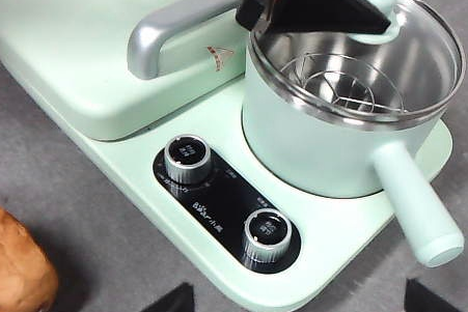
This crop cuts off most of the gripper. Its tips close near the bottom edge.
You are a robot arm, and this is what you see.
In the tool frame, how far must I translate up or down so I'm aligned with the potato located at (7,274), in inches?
Move the gripper 3.5 in down.
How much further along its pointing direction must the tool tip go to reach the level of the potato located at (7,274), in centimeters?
That'd be 15.6 cm.
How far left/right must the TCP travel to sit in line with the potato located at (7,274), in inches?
7.3 in to the left, approximately.
